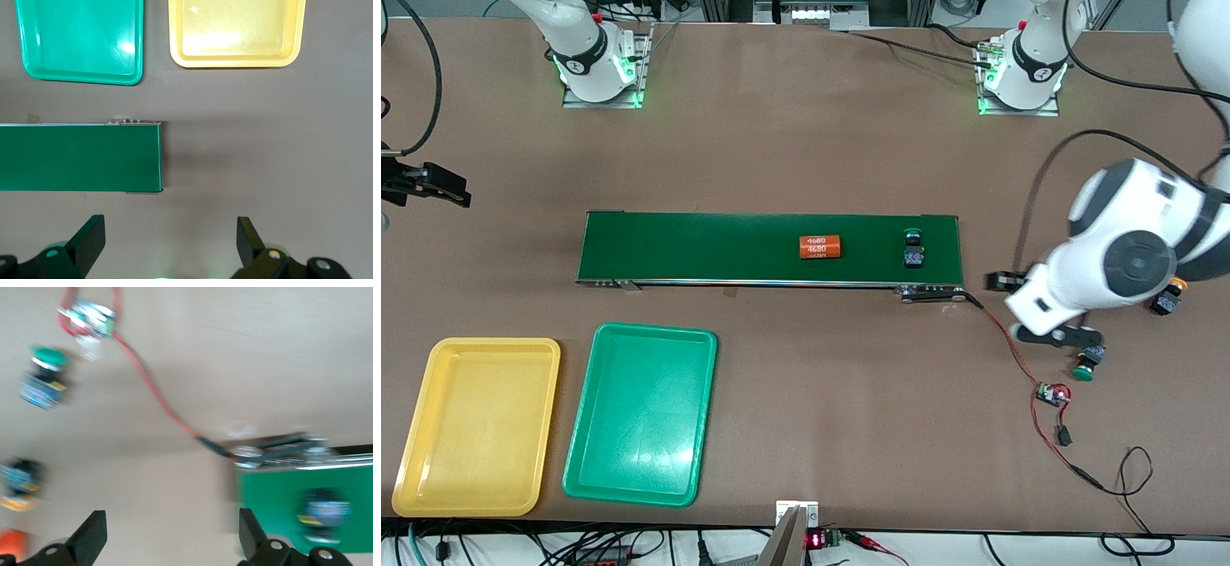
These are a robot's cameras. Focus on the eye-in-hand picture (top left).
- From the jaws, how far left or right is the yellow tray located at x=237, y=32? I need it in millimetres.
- 117 mm right.
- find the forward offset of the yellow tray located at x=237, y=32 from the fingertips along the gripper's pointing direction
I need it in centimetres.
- 33.8 cm.
